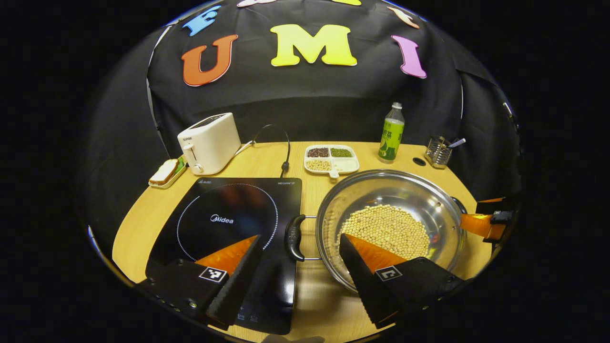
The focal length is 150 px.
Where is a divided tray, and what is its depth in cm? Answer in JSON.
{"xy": [331, 159], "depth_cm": 44.1}
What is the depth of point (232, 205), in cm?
25.7
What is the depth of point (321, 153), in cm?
48.1
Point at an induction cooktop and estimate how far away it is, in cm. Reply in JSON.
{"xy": [228, 224], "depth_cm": 21.9}
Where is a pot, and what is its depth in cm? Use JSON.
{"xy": [389, 224], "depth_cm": 24.0}
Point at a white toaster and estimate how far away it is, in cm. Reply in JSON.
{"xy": [209, 142], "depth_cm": 36.1}
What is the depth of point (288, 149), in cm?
52.3
